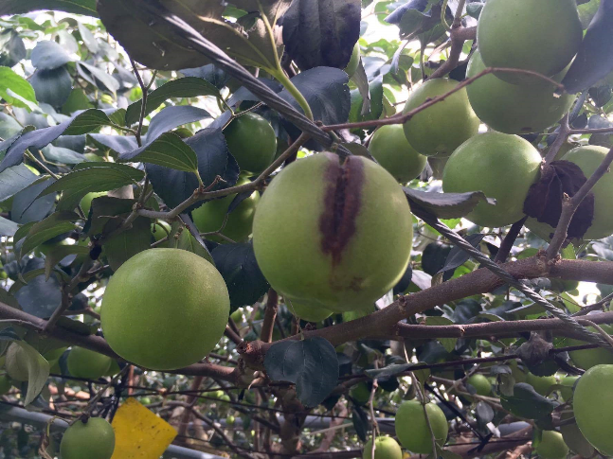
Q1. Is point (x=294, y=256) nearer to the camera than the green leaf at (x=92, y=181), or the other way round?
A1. point (x=294, y=256)

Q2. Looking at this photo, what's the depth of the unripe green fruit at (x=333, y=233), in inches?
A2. 9.2

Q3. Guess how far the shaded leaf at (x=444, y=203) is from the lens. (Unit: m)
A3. 0.262

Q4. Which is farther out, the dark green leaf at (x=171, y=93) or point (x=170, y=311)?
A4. dark green leaf at (x=171, y=93)

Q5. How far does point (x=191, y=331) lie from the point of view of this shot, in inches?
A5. 12.1

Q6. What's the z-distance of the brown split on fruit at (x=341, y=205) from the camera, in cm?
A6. 23.6

